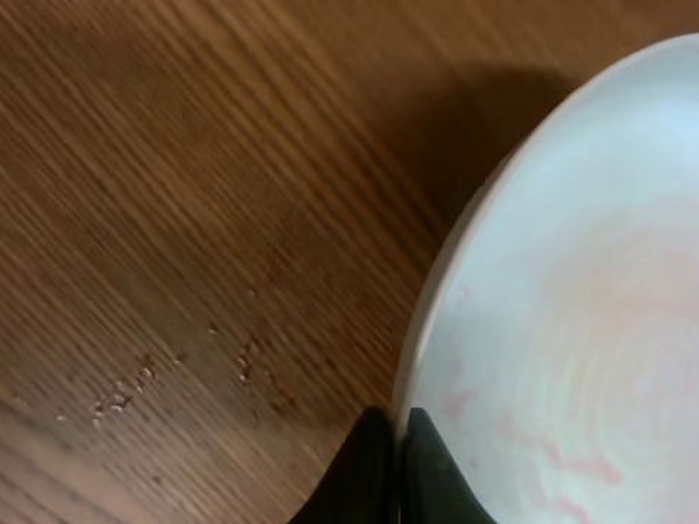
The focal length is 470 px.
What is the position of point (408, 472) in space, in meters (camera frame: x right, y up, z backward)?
(0.009, -0.031, -0.068)

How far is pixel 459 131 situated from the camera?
0.609 feet

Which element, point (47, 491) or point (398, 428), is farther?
point (47, 491)

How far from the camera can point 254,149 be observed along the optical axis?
0.589ft

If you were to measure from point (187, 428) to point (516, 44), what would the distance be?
0.199 m

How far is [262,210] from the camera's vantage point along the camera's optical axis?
18.1cm

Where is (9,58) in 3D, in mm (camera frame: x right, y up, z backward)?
(-115, 69, -172)

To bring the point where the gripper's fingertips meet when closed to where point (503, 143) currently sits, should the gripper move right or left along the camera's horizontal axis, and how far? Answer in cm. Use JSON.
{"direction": "right", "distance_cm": 5.5}

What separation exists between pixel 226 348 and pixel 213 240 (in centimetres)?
4.1

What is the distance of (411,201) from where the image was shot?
0.186 metres

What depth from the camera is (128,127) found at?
0.176 metres

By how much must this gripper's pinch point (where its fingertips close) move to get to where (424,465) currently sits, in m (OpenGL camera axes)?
(0.003, 0.004, 0.027)

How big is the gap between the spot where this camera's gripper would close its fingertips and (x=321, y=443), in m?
0.103

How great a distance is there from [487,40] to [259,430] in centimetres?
17.8

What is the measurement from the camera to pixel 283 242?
0.598 ft

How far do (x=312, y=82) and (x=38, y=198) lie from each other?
105mm

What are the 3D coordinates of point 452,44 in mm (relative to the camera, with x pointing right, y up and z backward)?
(41, 86, -184)

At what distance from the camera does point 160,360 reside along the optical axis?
0.182m

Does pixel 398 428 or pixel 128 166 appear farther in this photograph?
pixel 128 166

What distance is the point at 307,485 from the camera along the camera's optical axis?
7.43 inches

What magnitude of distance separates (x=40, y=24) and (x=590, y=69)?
0.207 meters

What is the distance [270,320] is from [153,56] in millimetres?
104

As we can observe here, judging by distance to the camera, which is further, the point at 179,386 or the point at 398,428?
the point at 179,386

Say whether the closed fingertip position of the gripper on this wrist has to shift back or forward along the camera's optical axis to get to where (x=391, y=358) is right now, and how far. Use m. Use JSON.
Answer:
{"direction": "forward", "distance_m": 0.094}

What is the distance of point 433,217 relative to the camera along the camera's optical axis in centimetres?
18.7
